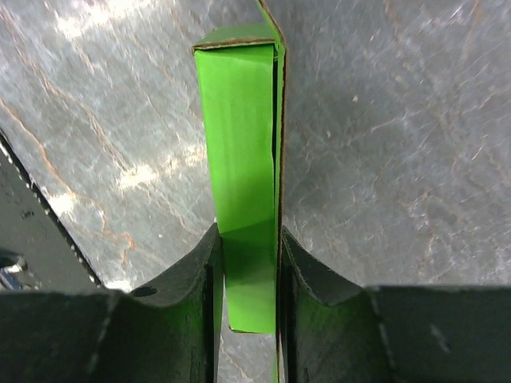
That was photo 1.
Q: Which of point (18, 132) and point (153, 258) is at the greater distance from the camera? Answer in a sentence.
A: Between point (18, 132) and point (153, 258), the one lying at greater depth is point (153, 258).
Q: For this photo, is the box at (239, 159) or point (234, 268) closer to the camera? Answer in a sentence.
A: Looking at the box at (239, 159) and point (234, 268), the camera sits closer to the box at (239, 159).
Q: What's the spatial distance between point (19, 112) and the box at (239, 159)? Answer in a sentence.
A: Measured point to point, point (19, 112) and the box at (239, 159) are 17.0 cm apart.
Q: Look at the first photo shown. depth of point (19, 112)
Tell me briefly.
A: Along the camera's viewing axis, point (19, 112) is 19.1 cm out.
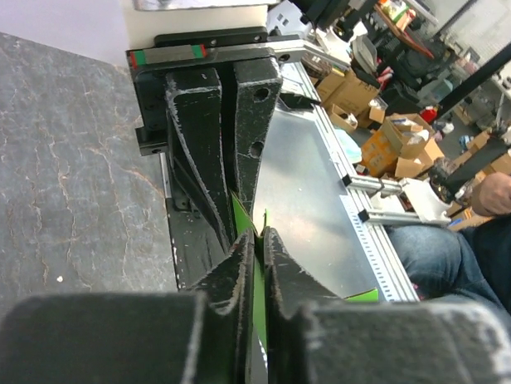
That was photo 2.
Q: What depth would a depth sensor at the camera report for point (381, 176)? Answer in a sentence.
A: The estimated depth of point (381, 176) from the camera is 253.0 cm.
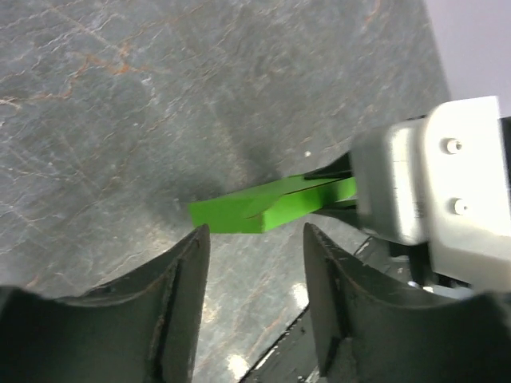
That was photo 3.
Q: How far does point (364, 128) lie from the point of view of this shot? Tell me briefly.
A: The range from the camera to point (364, 128) is 44.8 cm.
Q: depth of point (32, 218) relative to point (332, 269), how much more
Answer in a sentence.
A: The camera's distance to point (32, 218) is greater than its distance to point (332, 269) by 11.6 cm.
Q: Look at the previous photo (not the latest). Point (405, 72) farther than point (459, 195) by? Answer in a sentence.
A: Subtracting the depth of point (459, 195) from that of point (405, 72) gives 255.5 cm.
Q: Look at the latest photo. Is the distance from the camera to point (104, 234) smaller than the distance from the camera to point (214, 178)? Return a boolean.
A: true
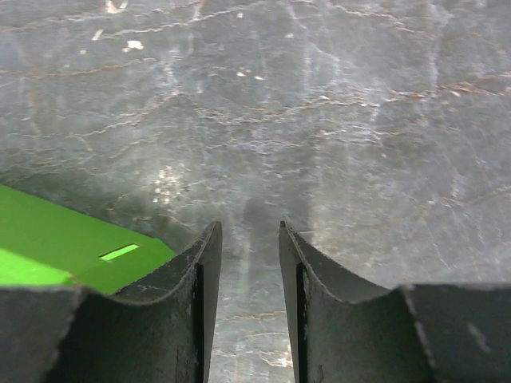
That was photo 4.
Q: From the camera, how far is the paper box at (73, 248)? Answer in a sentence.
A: The estimated depth of the paper box at (73, 248) from the camera is 12.6 cm.
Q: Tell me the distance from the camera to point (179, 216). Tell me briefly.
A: Point (179, 216) appears at a camera distance of 18.4 cm.
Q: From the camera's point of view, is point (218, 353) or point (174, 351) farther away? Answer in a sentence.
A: Of the pair point (174, 351) and point (218, 353), the one farther out is point (218, 353).
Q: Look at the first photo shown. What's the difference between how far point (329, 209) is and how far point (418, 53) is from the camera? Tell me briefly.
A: The range offset of point (329, 209) beyond point (418, 53) is 4.1 cm.
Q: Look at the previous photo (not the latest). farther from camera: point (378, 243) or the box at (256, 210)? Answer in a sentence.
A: Checking point (378, 243) against the box at (256, 210), the farther from the camera turns out to be point (378, 243).
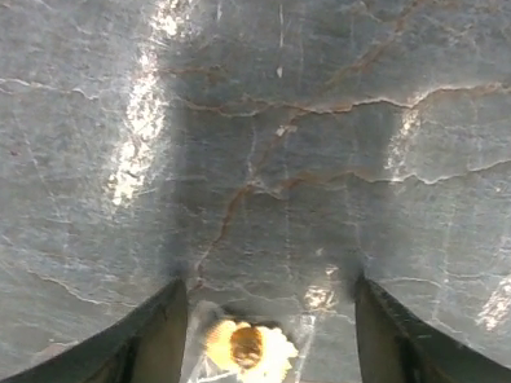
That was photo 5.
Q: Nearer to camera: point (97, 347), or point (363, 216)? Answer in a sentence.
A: Point (97, 347) and point (363, 216) differ in depth, and the closer of them is point (97, 347).
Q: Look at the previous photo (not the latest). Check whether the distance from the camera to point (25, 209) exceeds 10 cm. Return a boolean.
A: true
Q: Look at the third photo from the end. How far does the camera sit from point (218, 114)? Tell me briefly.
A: The depth of point (218, 114) is 30.3 cm.
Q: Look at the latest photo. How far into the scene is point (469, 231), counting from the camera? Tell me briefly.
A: Along the camera's viewing axis, point (469, 231) is 13.9 cm out.
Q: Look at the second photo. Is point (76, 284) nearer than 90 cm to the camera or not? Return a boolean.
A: true
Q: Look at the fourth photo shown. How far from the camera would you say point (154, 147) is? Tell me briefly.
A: Point (154, 147) has a depth from the camera of 18.2 cm.
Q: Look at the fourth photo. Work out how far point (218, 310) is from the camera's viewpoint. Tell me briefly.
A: The distance from the camera to point (218, 310) is 18.6 cm.
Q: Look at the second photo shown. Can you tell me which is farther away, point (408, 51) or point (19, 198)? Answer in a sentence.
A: Of the pair point (408, 51) and point (19, 198), the one farther out is point (408, 51).
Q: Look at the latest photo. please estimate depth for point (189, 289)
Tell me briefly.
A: Point (189, 289) appears at a camera distance of 15.0 cm.
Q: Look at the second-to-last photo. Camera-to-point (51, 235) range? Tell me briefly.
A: The depth of point (51, 235) is 13.3 cm.
